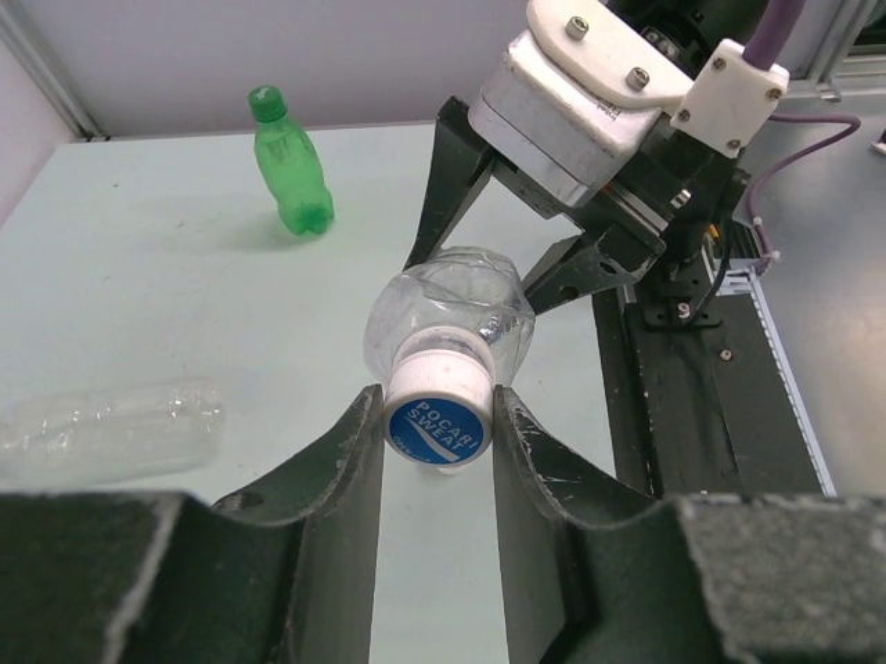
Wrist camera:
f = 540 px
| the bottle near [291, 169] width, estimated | 0.056 m |
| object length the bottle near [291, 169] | 0.161 m |
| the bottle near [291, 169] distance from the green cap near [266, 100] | 0.070 m |
